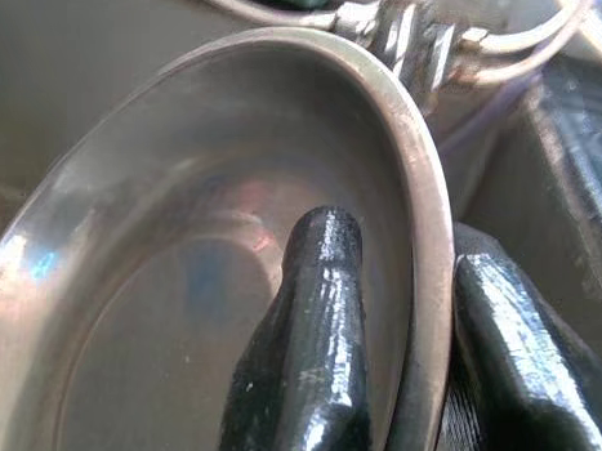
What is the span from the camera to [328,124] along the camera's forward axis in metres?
0.144

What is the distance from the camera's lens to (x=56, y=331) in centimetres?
20.0

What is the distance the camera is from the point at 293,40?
138 millimetres

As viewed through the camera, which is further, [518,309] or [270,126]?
[270,126]

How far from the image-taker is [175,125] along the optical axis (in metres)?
0.191

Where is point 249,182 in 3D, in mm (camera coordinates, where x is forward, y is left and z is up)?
(176, 17, 15)

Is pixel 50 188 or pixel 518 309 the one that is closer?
pixel 518 309

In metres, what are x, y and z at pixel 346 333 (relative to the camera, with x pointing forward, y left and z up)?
(0.063, -0.005, -0.013)

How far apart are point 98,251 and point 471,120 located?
249mm

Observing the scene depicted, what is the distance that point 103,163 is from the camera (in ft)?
0.667

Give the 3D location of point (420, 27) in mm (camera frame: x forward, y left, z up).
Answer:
(217, -51, 84)

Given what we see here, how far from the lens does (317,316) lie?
0.064 metres

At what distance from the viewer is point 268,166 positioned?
0.559 ft

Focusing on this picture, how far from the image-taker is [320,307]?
0.066 m

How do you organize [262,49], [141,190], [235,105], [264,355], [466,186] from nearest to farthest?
1. [264,355]
2. [262,49]
3. [235,105]
4. [141,190]
5. [466,186]

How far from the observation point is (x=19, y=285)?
0.662 feet

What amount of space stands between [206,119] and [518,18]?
0.812 feet

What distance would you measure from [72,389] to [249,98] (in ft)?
0.398

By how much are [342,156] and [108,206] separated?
11.0cm

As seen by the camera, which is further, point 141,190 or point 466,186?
point 466,186

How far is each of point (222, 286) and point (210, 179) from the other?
0.149 feet

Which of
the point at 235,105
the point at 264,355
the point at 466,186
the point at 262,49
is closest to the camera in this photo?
the point at 264,355

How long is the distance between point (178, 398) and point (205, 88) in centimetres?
10.0
